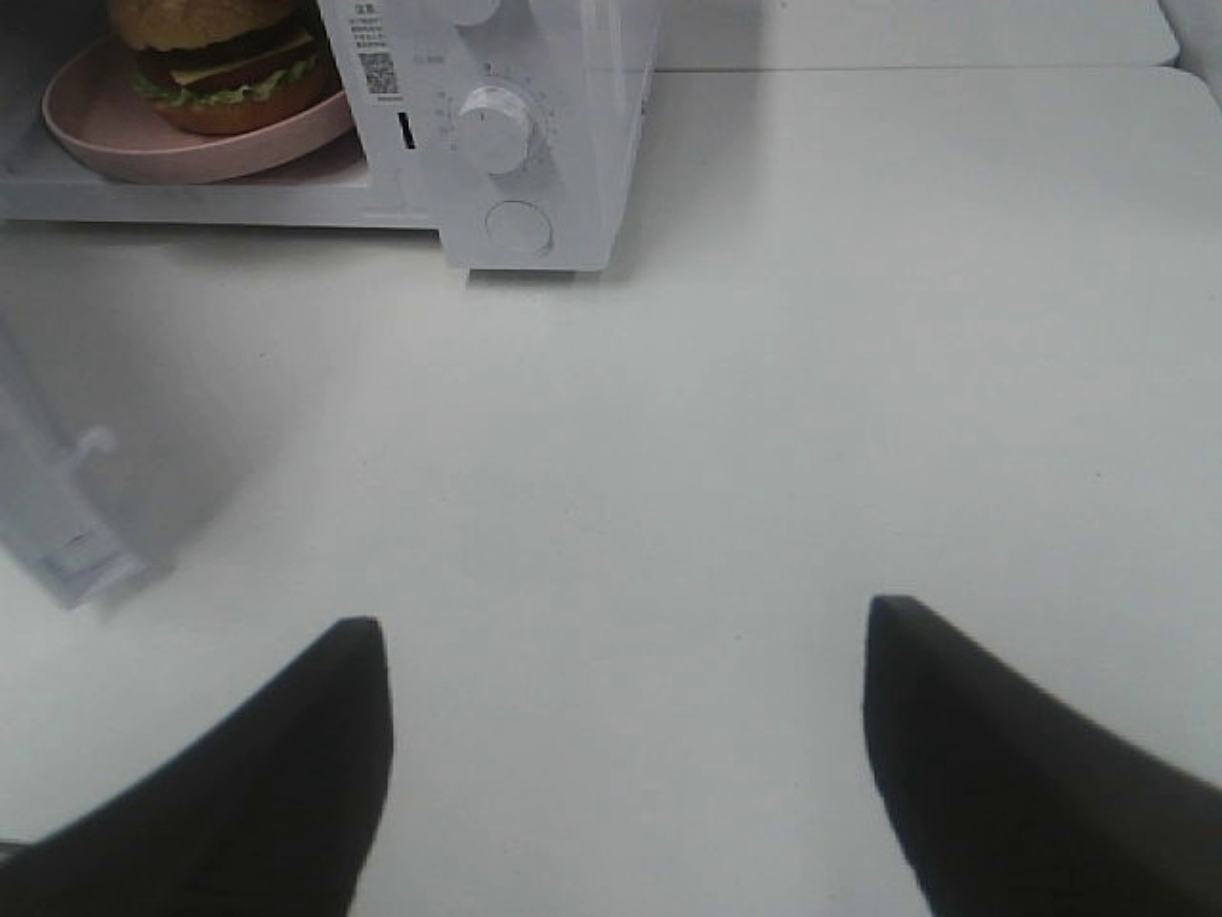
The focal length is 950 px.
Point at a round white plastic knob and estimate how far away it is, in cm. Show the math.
Pixel: (493, 132)
Opposite edges: (495, 86), (495, 174)
Size in pixels = 174 - 86 = 88 px
Actual size ~ 3.9 cm
Depth = focal length * actual size / size in pixels = 950 * 3.9 / 88 = 42.1 cm
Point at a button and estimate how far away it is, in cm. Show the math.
Pixel: (520, 228)
Opposite edges: (487, 228), (550, 228)
Size in pixels = 550 - 487 = 63 px
Actual size ~ 3.4 cm
Depth = focal length * actual size / size in pixels = 950 * 3.4 / 63 = 51.3 cm
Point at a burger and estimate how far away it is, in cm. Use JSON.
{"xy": [222, 65], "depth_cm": 51.2}
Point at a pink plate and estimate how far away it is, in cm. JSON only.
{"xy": [100, 119], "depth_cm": 58.7}
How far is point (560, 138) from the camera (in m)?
0.458
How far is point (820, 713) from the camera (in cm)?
36.8
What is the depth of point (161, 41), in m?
0.498
